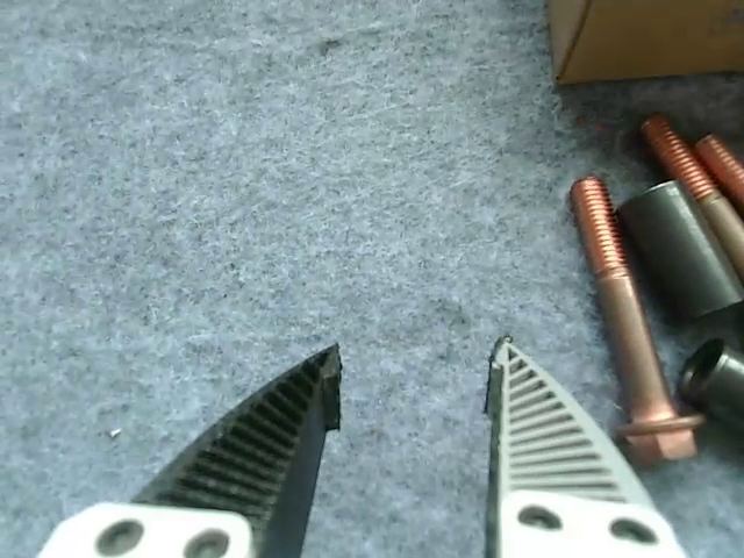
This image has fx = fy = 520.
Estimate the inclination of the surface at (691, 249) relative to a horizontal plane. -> 5°
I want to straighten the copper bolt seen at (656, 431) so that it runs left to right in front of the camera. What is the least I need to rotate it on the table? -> 86°
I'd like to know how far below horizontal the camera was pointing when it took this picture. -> 75°
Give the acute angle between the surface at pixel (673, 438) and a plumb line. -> 81°
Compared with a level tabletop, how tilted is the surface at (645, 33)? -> 89°
